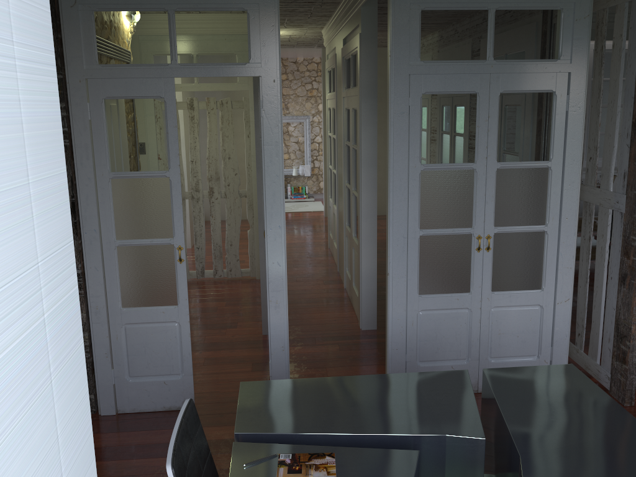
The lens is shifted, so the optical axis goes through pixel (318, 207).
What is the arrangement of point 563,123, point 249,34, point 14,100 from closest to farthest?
point 14,100
point 249,34
point 563,123

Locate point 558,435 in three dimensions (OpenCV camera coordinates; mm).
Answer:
(980, 928, 2245)

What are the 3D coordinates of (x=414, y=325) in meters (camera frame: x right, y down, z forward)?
(0.65, 0.79, 3.72)

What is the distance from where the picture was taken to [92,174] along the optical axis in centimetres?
336

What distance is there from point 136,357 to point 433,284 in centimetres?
202

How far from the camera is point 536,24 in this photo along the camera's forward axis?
3439mm

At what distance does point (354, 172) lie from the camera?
5271 mm

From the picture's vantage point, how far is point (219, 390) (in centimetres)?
395

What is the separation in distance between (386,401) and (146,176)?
197 centimetres

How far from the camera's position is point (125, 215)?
345 cm

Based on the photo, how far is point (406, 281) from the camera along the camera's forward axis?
3.68m

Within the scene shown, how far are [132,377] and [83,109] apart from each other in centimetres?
177

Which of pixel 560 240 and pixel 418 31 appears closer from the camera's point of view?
pixel 418 31

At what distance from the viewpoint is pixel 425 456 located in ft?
7.48

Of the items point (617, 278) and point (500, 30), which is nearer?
point (500, 30)

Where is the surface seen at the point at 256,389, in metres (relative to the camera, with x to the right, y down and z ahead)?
(-0.30, 0.87, 2.65)

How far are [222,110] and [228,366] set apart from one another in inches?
118

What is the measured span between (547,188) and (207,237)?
5978 mm

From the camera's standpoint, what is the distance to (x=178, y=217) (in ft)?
11.4

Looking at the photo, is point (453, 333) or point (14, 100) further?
point (453, 333)

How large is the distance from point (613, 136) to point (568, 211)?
60cm

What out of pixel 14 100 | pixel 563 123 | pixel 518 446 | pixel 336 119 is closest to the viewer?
pixel 14 100

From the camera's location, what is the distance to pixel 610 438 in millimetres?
2214
